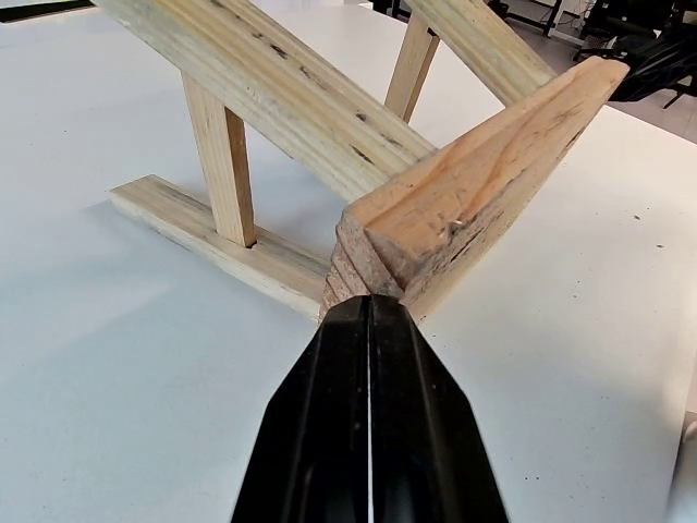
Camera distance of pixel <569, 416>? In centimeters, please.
about 19.9 cm

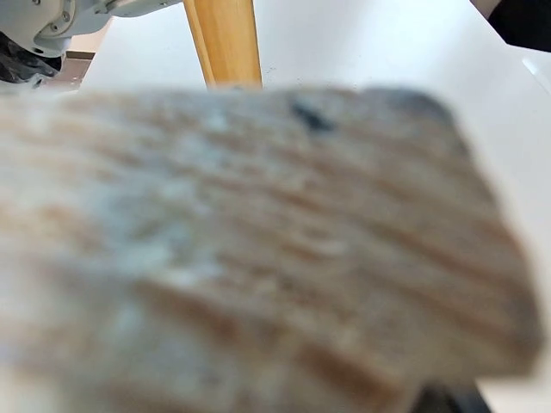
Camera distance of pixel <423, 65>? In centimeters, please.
about 45.6 cm

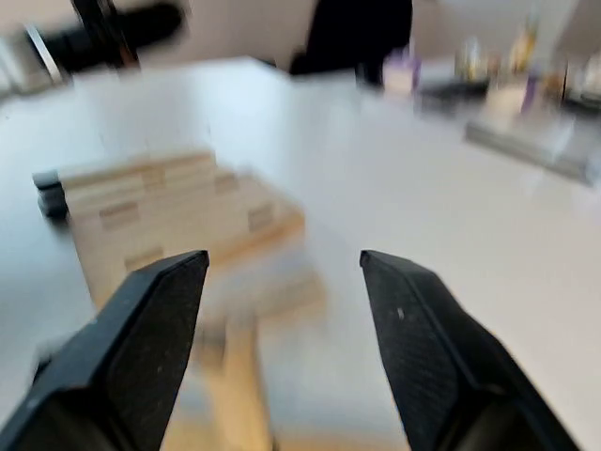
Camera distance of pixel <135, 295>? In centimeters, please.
about 6.6 cm

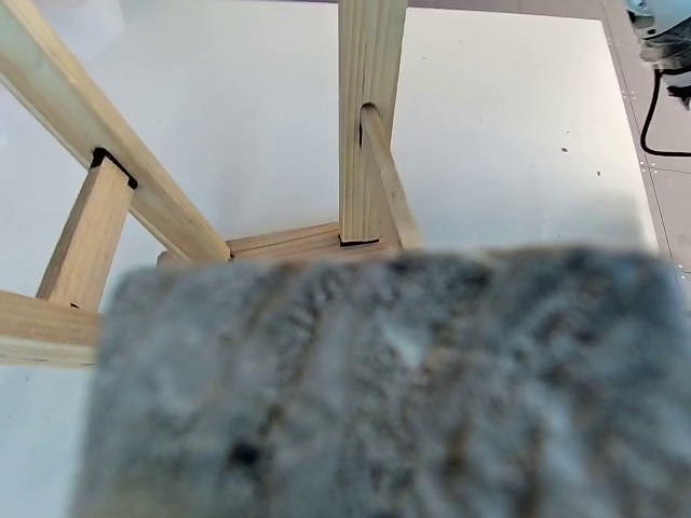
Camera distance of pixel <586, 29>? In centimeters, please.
about 49.1 cm

